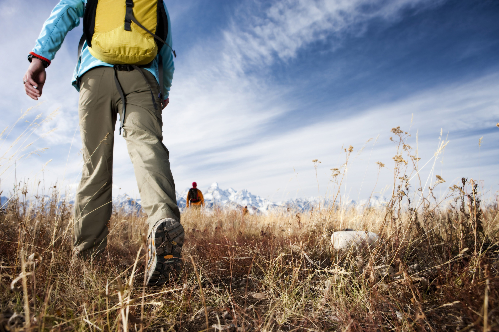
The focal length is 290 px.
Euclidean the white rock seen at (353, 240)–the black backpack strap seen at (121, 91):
4.5 ft
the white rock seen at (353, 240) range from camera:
5.0 ft
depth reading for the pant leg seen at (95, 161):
5.0 ft
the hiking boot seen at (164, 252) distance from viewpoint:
3.7 ft
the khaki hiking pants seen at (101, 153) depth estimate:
4.9 ft
